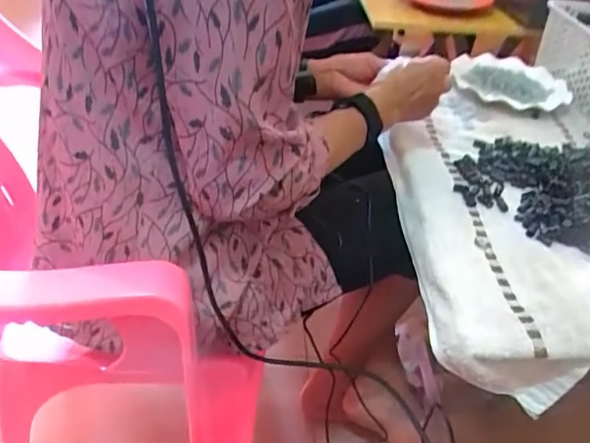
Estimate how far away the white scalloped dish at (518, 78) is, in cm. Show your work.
Endpoints: (450, 67), (572, 98)
Actual size ≈ 19.8 cm
Size in pixels = sqrt((572 - 450)^2 + (98 - 67)^2) = 126 px
Focal length ≈ 550 px
Depth = focal length * actual size / size in pixels = 550 * 19.8 / 126 = 86.4 cm
